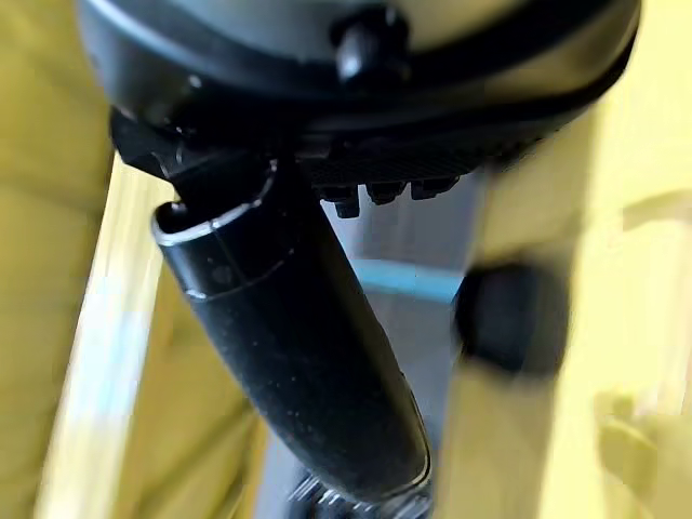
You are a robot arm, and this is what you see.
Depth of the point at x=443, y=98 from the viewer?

55 millimetres

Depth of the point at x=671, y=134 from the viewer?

213 millimetres

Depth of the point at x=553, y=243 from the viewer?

312 millimetres

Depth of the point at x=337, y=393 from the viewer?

68 millimetres

